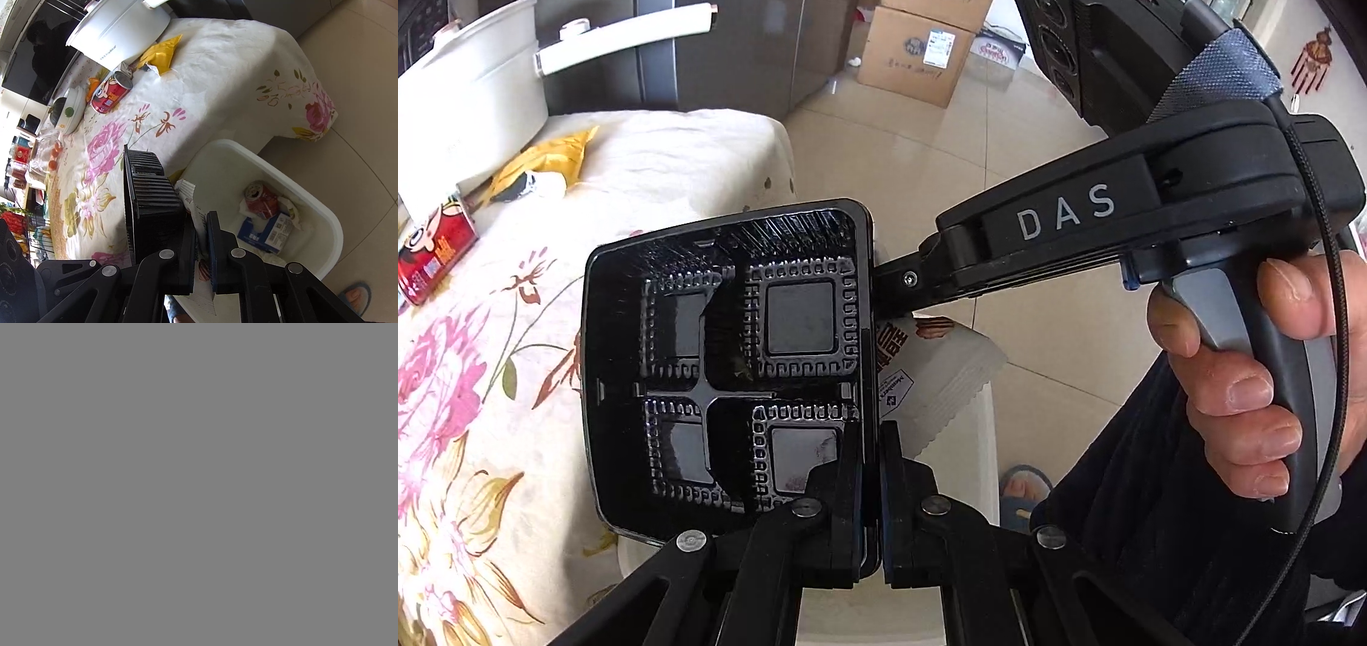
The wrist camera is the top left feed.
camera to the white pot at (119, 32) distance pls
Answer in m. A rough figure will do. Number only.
0.26
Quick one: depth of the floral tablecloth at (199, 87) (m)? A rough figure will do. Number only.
0.21
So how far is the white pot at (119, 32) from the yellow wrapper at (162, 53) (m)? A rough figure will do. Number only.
0.13
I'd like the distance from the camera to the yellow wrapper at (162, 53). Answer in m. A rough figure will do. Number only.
0.26
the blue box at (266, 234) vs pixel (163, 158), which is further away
blue box at (266, 234)
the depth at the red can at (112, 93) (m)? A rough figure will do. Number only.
0.30
